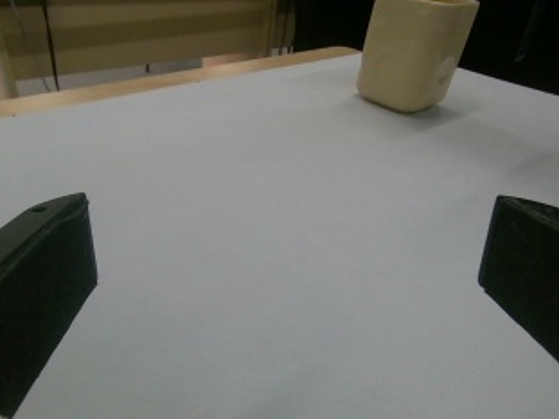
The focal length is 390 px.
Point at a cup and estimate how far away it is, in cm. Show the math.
Position in the image: (416, 47)
Edge pixels: (365, 37), (457, 61)
Size in the image = sqrt((457 - 365)**2 + (61 - 37)**2) = 95 px
Physical size ~ 9.8 cm
Distance from the camera = focal length * physical size / size in the image = 390 * 9.8 / 95 = 40.2 cm
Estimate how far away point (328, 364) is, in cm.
17.5
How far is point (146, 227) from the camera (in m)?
0.241
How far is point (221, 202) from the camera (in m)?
0.268
